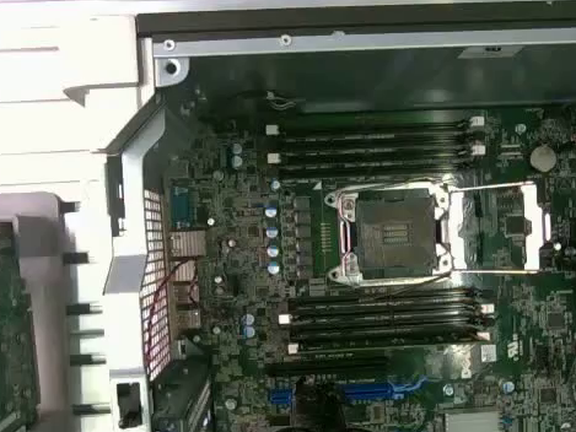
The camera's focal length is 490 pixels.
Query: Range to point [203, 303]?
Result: 35.2cm
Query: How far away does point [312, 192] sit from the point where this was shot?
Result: 36.1cm
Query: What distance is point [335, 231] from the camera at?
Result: 35.9cm
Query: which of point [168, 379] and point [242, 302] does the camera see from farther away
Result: point [242, 302]
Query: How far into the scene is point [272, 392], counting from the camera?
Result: 35.4cm
